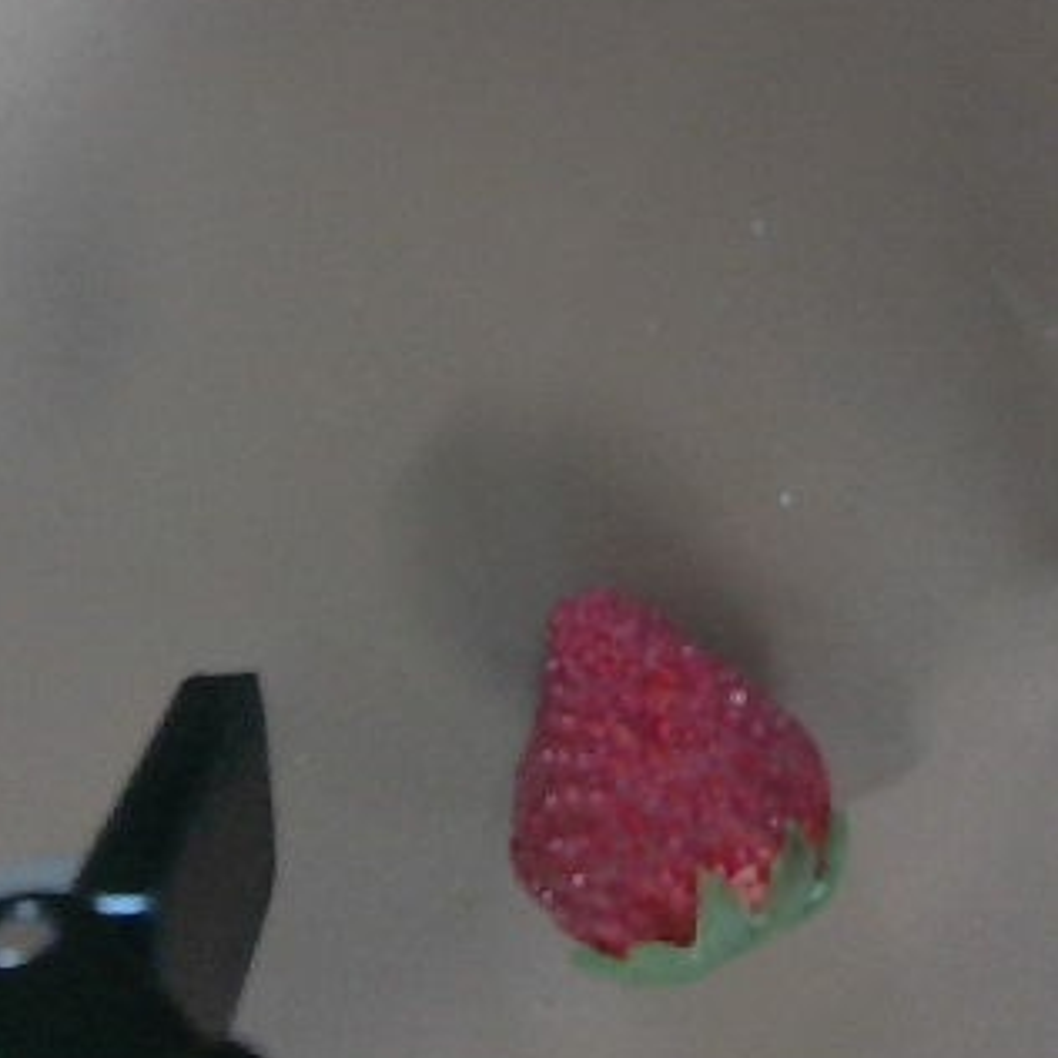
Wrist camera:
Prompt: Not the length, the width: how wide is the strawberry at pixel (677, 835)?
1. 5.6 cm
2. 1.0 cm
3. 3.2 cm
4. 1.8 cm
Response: 3

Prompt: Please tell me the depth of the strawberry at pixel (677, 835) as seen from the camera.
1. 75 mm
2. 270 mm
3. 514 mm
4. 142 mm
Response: 4

